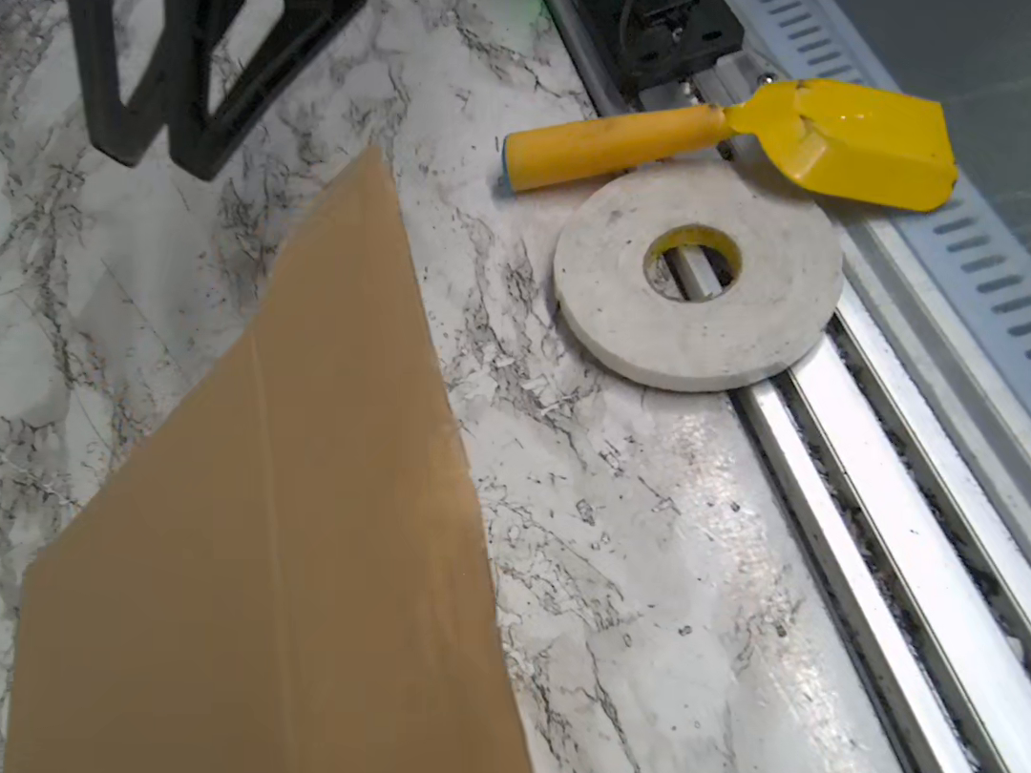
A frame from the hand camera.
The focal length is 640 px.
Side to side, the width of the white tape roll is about 0.119 m.
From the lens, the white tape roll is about 0.264 m away.
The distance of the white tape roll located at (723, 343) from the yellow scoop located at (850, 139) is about 0.106 m.
